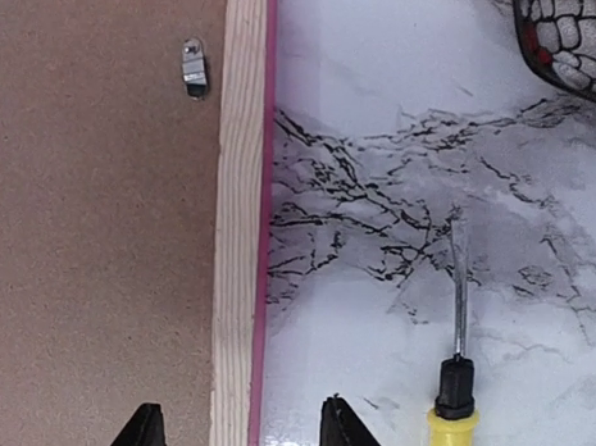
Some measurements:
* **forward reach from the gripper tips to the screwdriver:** 1.8 centimetres
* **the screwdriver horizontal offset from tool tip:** right 7.1 centimetres
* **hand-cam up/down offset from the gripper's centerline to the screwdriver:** down 3.2 centimetres
